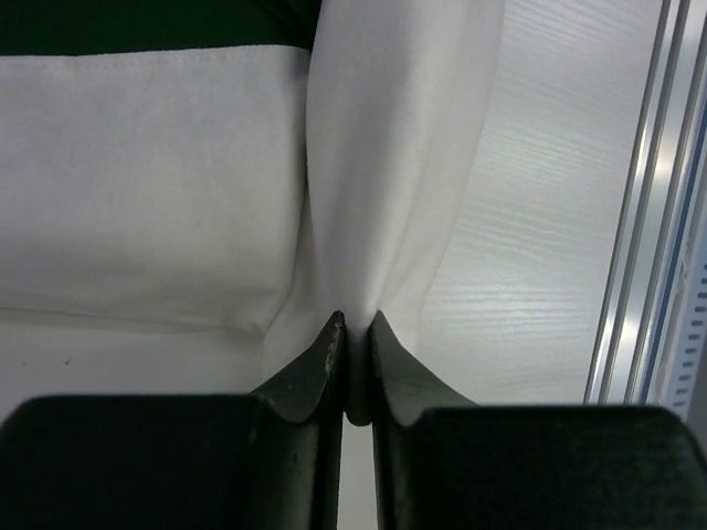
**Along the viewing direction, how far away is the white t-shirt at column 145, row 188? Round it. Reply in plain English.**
In this image, the depth of the white t-shirt at column 145, row 188 is roughly 15 cm.

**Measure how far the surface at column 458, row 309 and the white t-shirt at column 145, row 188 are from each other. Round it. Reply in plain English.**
The straight-line distance between the surface at column 458, row 309 and the white t-shirt at column 145, row 188 is 16 cm.

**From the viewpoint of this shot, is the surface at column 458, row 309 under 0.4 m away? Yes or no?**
Yes

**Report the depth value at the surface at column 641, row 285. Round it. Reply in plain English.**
The surface at column 641, row 285 lies at roughly 30 cm from the camera.

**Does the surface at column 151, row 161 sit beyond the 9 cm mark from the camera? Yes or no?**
Yes

